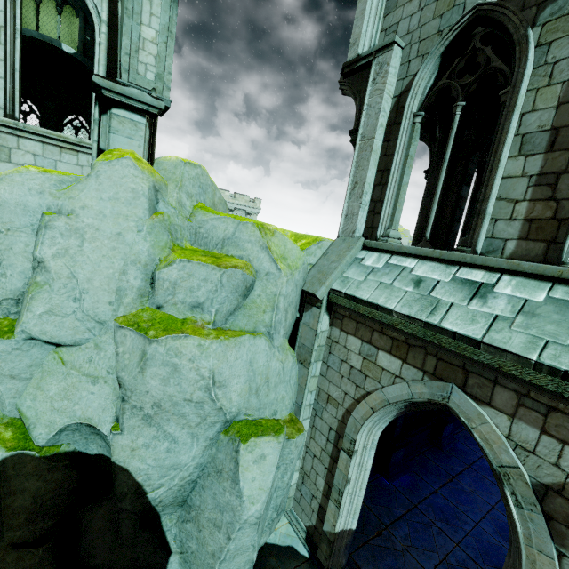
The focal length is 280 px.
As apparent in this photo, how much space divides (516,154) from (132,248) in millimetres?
6731

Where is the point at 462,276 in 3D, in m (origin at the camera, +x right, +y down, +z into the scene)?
(3.08, -0.15, 4.91)

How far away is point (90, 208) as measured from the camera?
5.00 meters

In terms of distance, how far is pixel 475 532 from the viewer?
26.3 feet

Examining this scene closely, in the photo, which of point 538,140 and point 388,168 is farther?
point 388,168

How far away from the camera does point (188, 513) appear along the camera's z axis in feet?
17.9

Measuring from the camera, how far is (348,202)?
7.12 meters

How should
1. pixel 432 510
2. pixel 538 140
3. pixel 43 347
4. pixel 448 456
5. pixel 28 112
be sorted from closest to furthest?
1. pixel 538 140
2. pixel 43 347
3. pixel 432 510
4. pixel 448 456
5. pixel 28 112

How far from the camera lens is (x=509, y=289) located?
432 centimetres

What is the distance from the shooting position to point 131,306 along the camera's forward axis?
17.0ft

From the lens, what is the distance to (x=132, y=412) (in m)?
4.77

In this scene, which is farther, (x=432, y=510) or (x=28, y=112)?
(x=28, y=112)

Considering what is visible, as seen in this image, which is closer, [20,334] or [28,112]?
[20,334]

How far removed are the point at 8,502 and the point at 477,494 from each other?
40.6 ft

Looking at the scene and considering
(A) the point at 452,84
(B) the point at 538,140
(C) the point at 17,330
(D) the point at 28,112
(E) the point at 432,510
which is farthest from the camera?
(D) the point at 28,112

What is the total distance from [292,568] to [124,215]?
27.8 feet

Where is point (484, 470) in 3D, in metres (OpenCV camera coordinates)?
(7.39, 6.89, 10.53)

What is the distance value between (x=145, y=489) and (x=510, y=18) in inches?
398

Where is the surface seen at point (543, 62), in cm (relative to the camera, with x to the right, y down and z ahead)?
(400, -343, 439)

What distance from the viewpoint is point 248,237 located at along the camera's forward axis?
229 inches

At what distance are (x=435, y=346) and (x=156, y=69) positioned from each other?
297 inches

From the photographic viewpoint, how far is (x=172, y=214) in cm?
575

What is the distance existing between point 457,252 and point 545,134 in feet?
6.80
